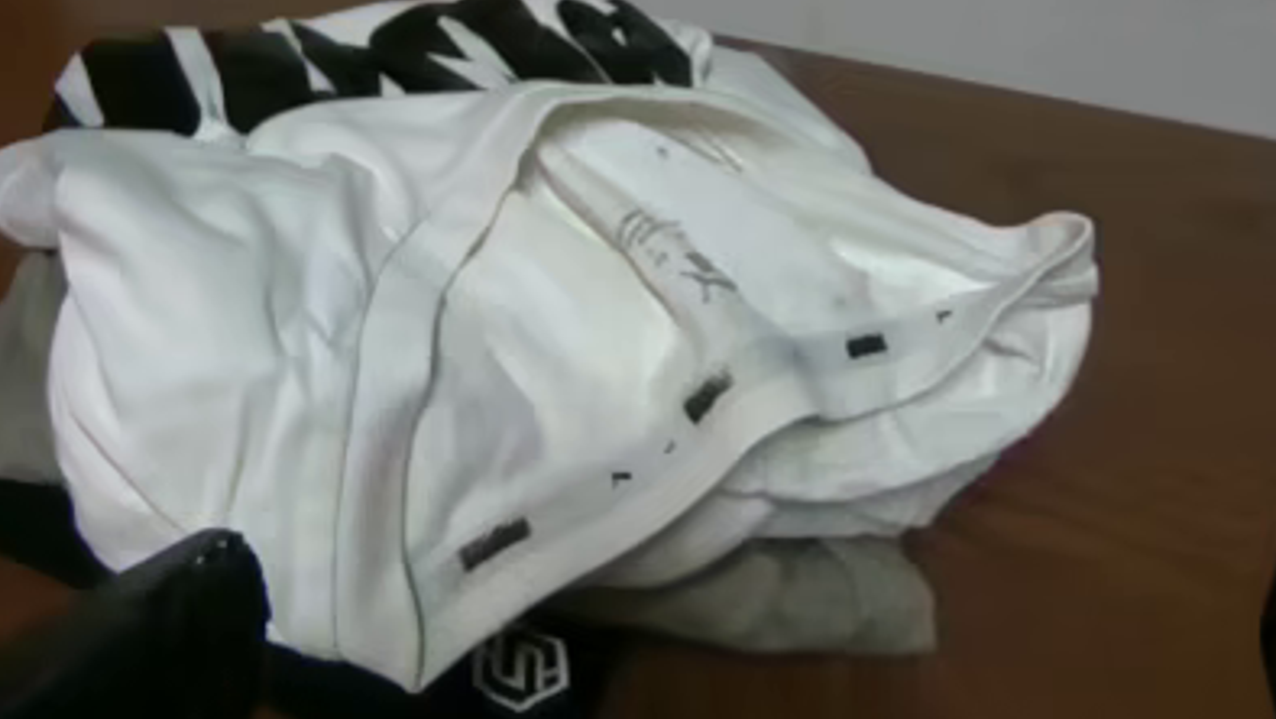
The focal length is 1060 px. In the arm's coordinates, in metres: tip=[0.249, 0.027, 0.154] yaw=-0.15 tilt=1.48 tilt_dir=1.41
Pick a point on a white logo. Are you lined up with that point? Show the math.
White logo: pixel (516, 668)
Spot straight below the gripper: below the picture
Offset right in the picture ≈ -0.033 m
Offset up in the picture ≈ 0.085 m
Picture right, in the arm's axes = (cos(yaw), sin(yaw)) = (cos(-0.15), sin(-0.15)) = (0.989, -0.149)
Picture up, in the arm's axes = (-sin(yaw), cos(yaw)) = (0.149, 0.989)
Move = offset right * picture right + offset up * picture up = -0.033 * (0.989, -0.149) + 0.085 * (0.149, 0.989) = (-0.020, 0.089) m
Target = tip + move = (0.249, 0.027) + (-0.020, 0.089) = (0.229, 0.116) m
Distance to move = sqrt((-0.020)^2 + 0.089^2) = 0.091 m
Lined up (within 0.02 m)? 0.091 >= 0.02, so no
